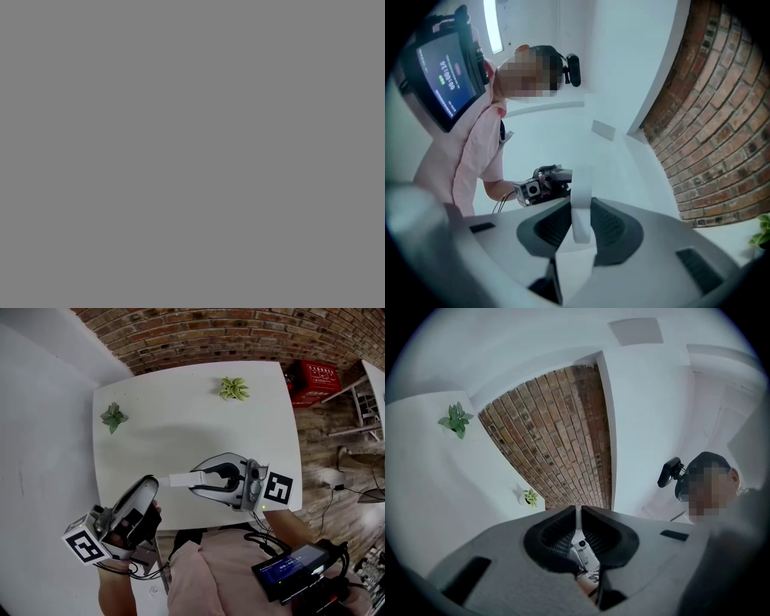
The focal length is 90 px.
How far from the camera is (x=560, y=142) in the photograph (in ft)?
2.62

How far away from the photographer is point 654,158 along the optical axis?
545mm

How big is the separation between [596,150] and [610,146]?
0.473 ft

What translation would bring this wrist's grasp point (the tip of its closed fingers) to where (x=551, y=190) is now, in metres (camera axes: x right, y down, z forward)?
(-0.061, 0.035, 0.099)

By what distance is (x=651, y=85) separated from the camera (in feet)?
1.10

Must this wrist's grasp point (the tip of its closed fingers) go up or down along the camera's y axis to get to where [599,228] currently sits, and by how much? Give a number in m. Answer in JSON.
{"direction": "down", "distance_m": 0.028}

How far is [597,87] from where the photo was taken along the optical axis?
97.4cm

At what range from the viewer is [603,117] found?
0.77 m

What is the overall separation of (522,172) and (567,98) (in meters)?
1.07

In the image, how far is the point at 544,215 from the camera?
0.07 metres

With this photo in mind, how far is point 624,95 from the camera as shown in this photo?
56.4 cm

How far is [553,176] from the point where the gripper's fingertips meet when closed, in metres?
0.11

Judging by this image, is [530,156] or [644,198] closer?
[644,198]

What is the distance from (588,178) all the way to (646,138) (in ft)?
2.43

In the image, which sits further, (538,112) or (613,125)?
(538,112)

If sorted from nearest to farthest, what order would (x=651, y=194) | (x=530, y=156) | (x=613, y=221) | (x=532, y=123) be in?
(x=613, y=221) → (x=651, y=194) → (x=530, y=156) → (x=532, y=123)

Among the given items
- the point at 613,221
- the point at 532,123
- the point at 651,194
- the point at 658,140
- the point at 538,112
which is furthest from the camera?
the point at 538,112

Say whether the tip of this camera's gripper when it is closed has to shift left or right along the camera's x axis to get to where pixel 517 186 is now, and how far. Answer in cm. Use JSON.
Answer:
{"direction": "left", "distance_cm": 13.6}

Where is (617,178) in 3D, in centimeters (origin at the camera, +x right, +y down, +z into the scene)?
(27.5, 18.2, 63.1)

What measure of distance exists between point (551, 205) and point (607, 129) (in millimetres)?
770

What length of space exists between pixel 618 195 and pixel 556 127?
82.5 centimetres

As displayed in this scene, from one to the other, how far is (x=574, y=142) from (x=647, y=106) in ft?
2.01

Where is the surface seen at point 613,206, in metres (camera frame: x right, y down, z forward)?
(0.033, 0.052, 0.081)

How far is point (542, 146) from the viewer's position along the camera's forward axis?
30.48 inches

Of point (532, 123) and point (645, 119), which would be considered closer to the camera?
point (645, 119)

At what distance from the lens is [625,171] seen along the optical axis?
64.9 cm

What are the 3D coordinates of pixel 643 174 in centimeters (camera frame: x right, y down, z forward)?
(39.5, 12.4, 49.8)
